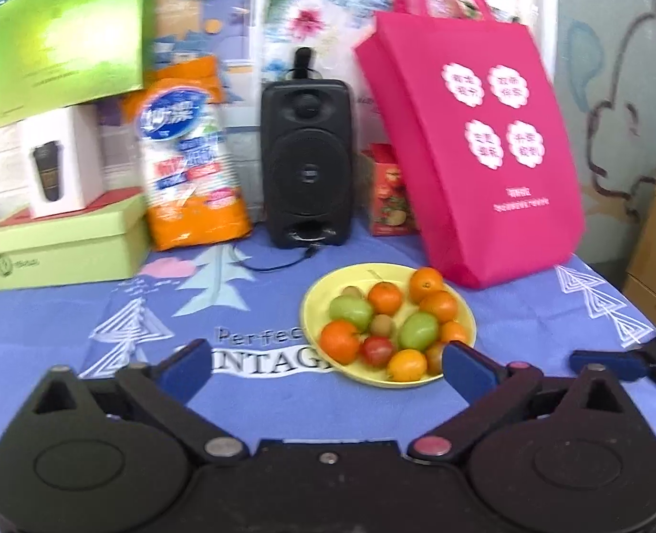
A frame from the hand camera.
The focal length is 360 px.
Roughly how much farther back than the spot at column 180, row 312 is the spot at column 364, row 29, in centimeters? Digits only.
10.2
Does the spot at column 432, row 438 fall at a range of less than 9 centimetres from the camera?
Yes.
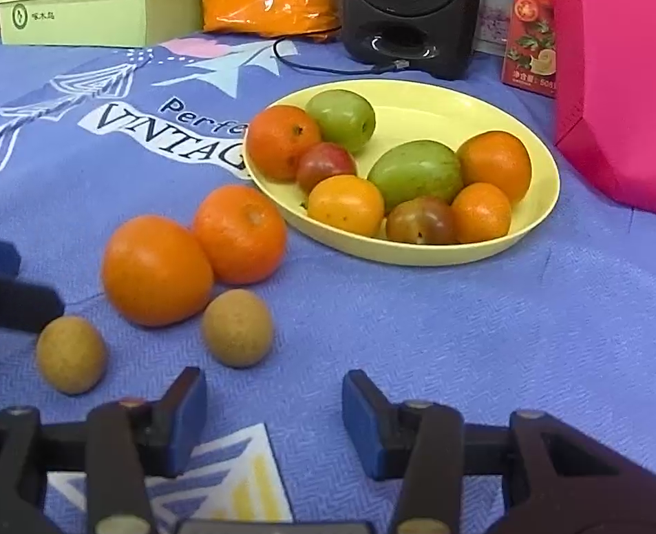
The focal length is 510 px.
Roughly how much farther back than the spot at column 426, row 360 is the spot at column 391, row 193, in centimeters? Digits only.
5.8
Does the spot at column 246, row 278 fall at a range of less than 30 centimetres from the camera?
Yes.
